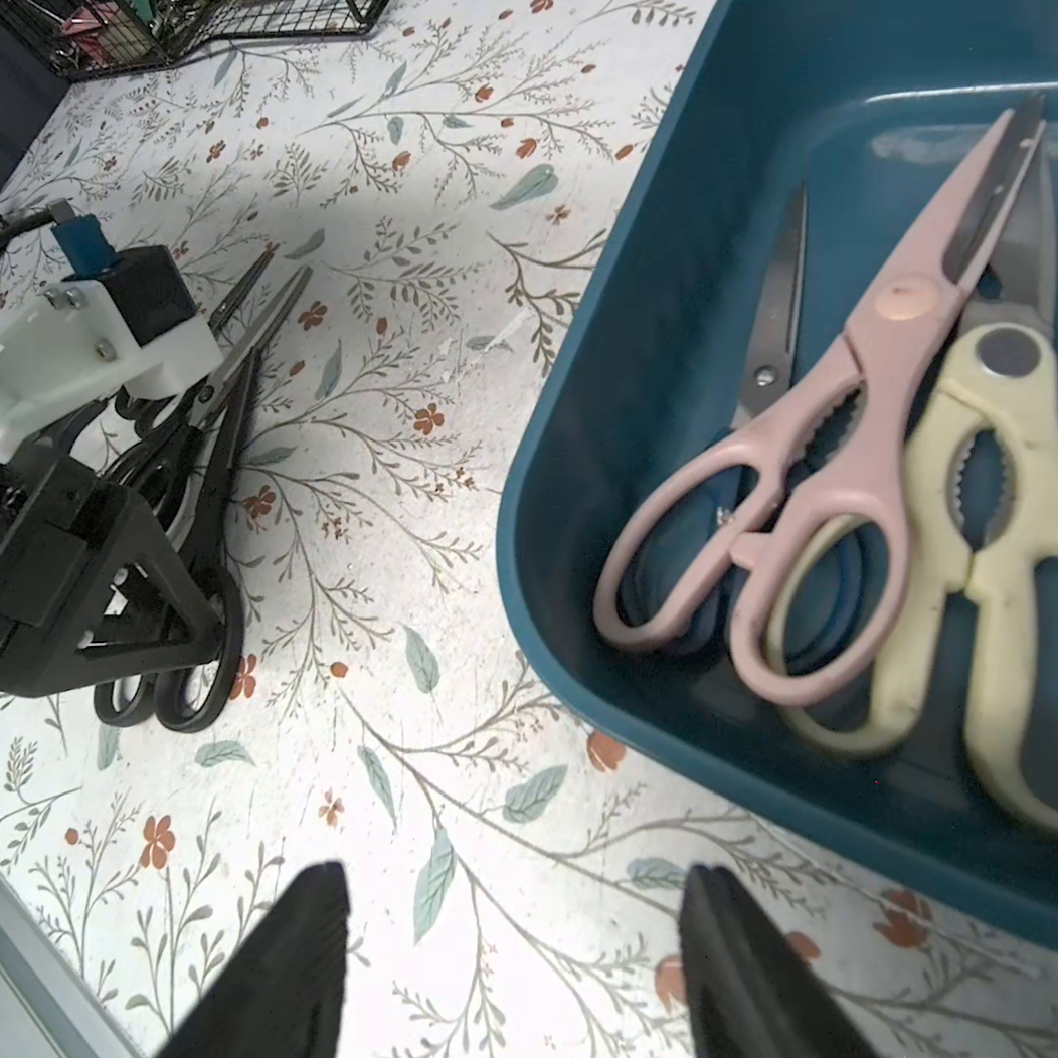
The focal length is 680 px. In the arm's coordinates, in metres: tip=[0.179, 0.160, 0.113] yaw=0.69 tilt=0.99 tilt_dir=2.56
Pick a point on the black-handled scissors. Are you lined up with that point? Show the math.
Black-handled scissors: at (211, 424)
Where the gripper would land if it went straight down: (686, 890)
Offset right in the picture ≈ -0.213 m
Offset up in the picture ≈ 0.187 m
Picture right, in the arm's axes = (cos(yaw), sin(yaw)) = (cos(0.69), sin(0.69)) = (0.771, 0.637)
Picture up, in the arm's axes = (-sin(yaw), cos(yaw)) = (-0.637, 0.771)
Move = offset right × picture right + offset up × picture up = -0.213 × (0.771, 0.637) + 0.187 × (-0.637, 0.771) = (-0.283, 0.008) m
Target = tip + move = (0.179, 0.160) + (-0.283, 0.008) = (-0.104, 0.168) m
Distance to move = √((-0.283)² + 0.008²) = 0.283 m
Lined up (within 0.02 m)? 0.283 ≥ 0.02, so no
